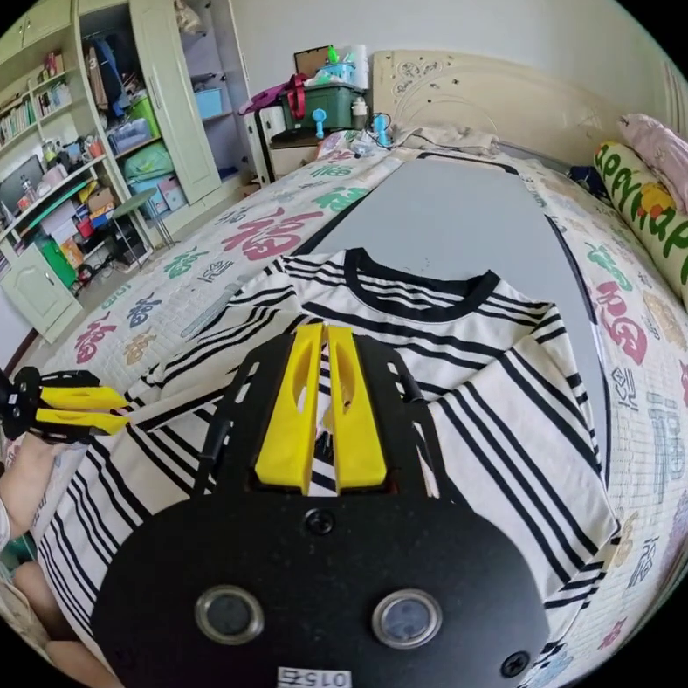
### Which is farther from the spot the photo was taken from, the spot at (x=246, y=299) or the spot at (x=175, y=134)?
spot at (x=175, y=134)

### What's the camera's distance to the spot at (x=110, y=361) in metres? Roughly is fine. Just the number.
0.4

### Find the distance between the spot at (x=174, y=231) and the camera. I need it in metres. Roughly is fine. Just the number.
2.2

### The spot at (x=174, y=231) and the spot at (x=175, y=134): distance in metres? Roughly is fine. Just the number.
1.1

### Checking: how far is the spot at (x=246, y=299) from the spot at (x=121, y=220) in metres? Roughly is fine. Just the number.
2.6

